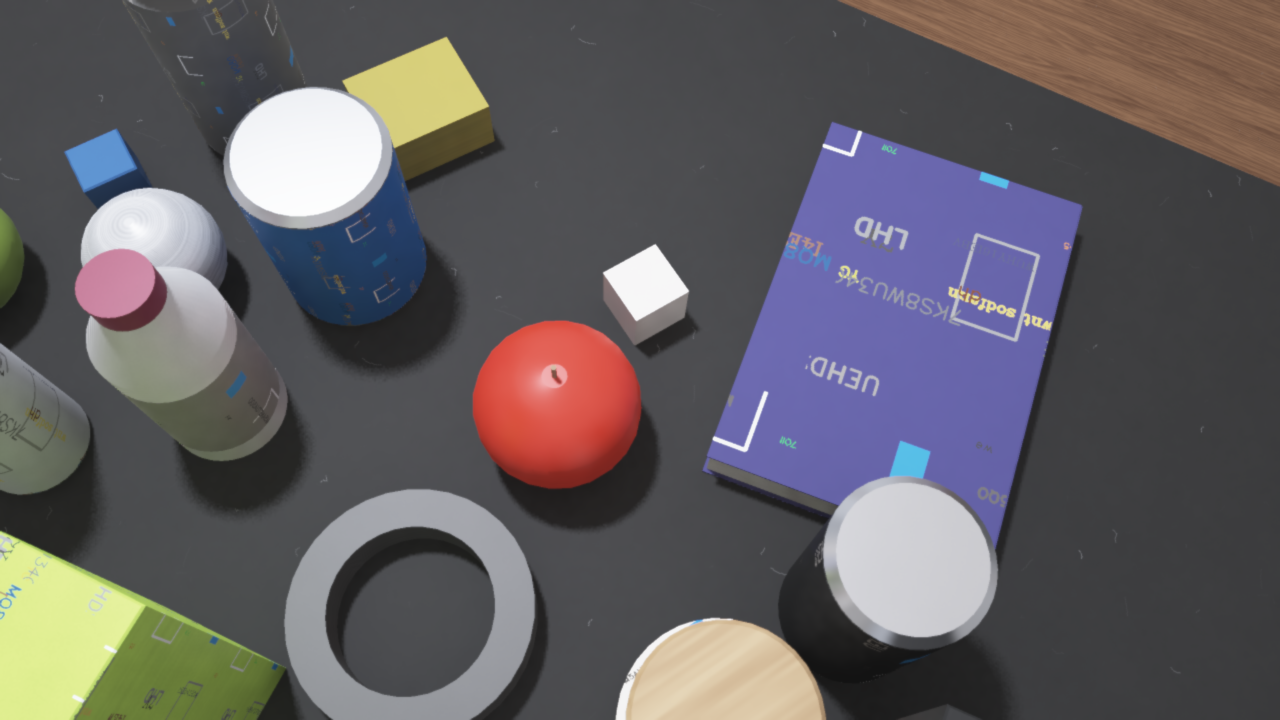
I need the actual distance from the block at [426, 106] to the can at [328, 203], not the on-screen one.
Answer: Approx. 13.3 centimetres.
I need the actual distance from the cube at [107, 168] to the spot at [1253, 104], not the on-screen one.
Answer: Approx. 161.2 centimetres.
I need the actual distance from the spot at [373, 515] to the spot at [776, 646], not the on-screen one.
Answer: Approx. 20.3 centimetres.
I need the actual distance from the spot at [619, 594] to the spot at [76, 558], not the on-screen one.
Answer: Approx. 25.9 centimetres.
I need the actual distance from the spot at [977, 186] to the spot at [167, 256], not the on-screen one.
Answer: Approx. 41.4 centimetres.
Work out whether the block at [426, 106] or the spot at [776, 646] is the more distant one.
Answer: The block at [426, 106].
